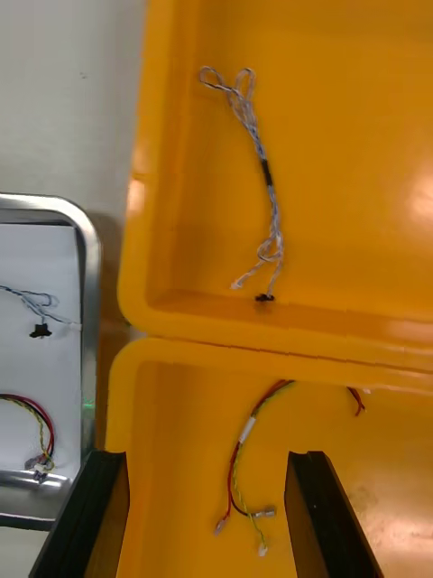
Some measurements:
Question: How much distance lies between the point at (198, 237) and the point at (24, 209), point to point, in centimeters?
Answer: Close to 12.4 centimeters.

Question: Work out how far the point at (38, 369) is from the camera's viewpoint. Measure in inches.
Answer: Roughly 11.5 inches.

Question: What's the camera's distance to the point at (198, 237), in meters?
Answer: That's 0.272 meters.

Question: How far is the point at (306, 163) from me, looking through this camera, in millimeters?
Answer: About 260 millimeters.

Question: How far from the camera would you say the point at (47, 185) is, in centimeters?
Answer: Estimated at 27.6 centimeters.

